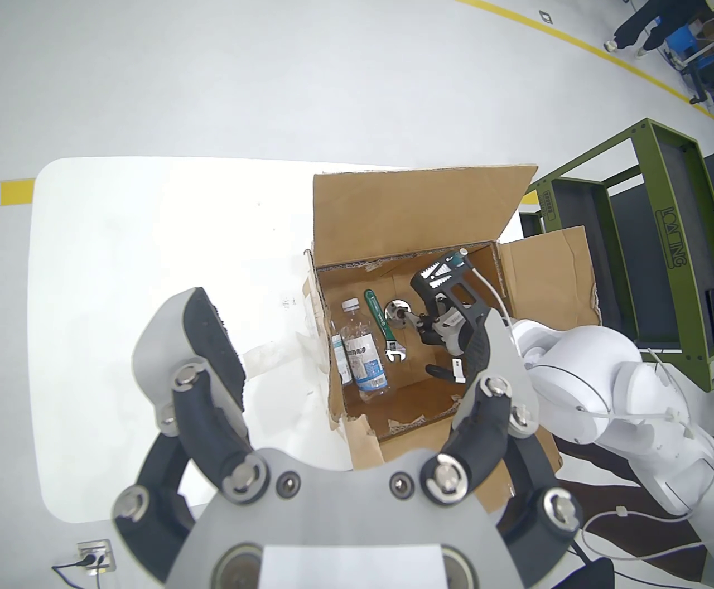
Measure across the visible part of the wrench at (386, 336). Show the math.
Real size ≈ 14.8 cm
Opposite edges: (364, 294), (400, 360)
Size in the image = √((400 − 364)² + (360 − 294)²) = 75 px
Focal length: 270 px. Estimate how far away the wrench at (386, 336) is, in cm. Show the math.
Depth = focal length × real size / size in the image = 270 × 14.8 / 75 = 53.3 cm
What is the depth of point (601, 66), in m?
2.063
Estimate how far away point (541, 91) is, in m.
1.730
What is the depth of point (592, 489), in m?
0.791
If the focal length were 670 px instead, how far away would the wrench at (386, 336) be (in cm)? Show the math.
Depth = focal length × real size / size in the image = 670 × 14.8 / 75 = 132.2 cm
